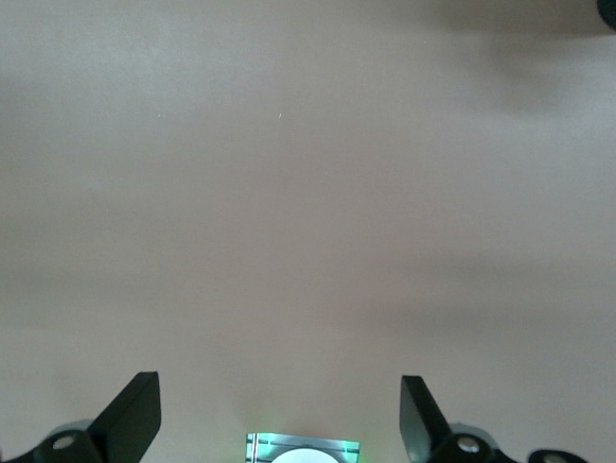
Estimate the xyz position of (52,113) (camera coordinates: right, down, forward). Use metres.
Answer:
(-0.369, -0.171, 0.592)

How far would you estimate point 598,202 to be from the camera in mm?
597

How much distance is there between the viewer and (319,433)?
0.703m

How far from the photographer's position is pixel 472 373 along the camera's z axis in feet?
2.188

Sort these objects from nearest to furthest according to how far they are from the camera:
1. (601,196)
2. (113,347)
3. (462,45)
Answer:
(462,45)
(601,196)
(113,347)

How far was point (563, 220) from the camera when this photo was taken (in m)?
0.605

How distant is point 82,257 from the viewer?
642 millimetres

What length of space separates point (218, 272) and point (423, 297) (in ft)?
1.057

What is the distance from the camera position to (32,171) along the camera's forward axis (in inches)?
24.11

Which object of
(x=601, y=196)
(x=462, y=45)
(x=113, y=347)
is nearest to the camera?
(x=462, y=45)

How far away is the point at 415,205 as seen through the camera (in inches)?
23.88

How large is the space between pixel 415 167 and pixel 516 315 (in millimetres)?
290

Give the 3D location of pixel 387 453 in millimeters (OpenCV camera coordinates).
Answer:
(139, 390, 708)

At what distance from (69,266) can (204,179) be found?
0.857ft

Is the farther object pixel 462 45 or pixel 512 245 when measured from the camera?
pixel 512 245

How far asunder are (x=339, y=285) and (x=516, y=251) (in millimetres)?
274

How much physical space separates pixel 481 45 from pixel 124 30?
0.488 metres

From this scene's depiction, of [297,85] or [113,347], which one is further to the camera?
[113,347]

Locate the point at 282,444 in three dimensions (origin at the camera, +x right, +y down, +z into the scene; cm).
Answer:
(-4.5, 37.4, 71.4)

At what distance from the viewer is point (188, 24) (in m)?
0.559

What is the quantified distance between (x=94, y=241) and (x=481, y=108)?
1.992 feet

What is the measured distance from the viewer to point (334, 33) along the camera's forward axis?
0.556m

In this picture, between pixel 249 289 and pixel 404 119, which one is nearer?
pixel 404 119
